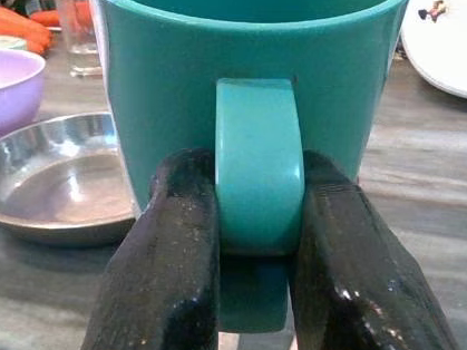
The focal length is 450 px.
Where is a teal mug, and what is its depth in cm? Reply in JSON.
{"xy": [251, 37], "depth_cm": 8.2}
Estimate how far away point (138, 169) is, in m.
0.121
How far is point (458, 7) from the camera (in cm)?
46.2
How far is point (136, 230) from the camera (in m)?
0.069
